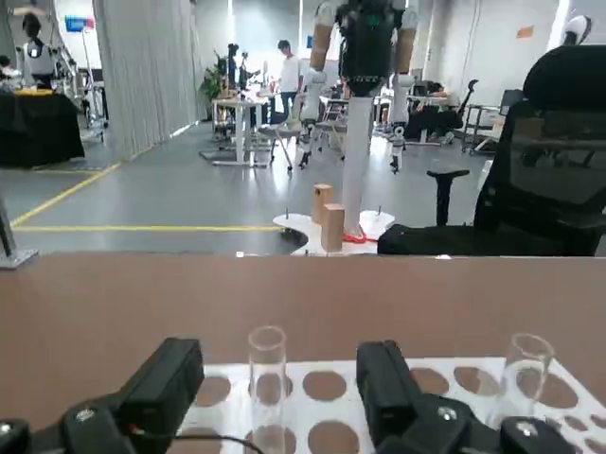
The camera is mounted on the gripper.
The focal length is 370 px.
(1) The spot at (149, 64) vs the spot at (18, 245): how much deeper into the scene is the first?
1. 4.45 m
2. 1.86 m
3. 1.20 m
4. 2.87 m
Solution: 4
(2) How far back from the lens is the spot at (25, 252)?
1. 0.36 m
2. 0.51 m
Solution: 2
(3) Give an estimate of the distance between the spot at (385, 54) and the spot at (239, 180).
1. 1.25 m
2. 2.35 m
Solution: 2
